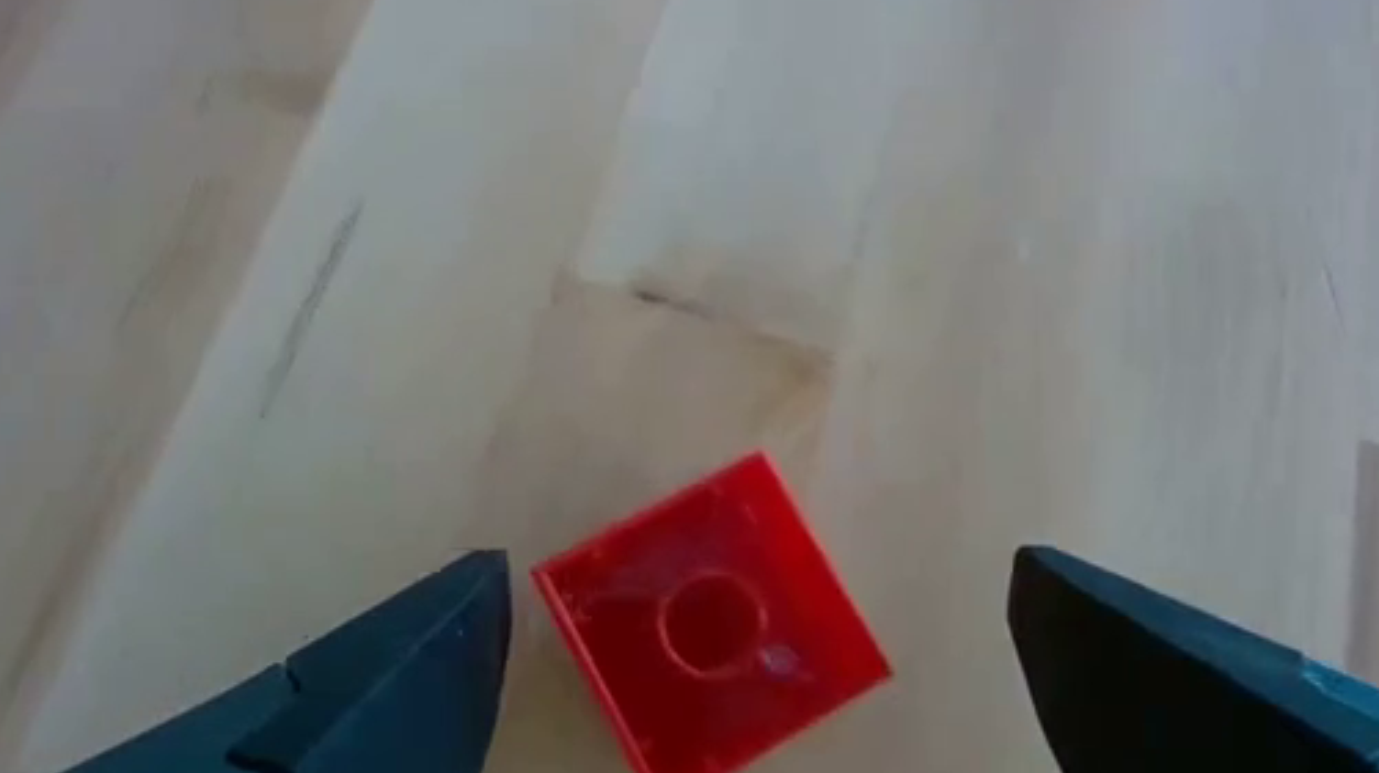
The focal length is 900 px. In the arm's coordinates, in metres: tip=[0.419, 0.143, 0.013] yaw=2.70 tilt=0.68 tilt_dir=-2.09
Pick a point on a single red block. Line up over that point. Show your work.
Single red block: at (711, 634)
Spot straight below the gripper: (787, 598)
Offset right in the image ≈ -0.009 m
Offset up in the image ≈ -0.004 m
Image right, in the arm's axes = (cos(yaw), sin(yaw)) = (cos(2.70), sin(2.70)) = (-0.904, 0.427)
Image up, in the arm's axes = (-sin(yaw), cos(yaw)) = (-0.427, -0.904)
Move = offset right × image right + offset up × image up = -0.009 × (-0.904, 0.427) + (-0.004) × (-0.427, -0.904) = (0.010, 0.000) m
Goal = tip + move = (0.419, 0.143) + (0.010, 0.000) = (0.429, 0.143) m
Length of the move = √(0.010² + 0.000²) = 0.010 m
Lined up before moving (within 0.02 m)? 0.010 < 0.02, so yes
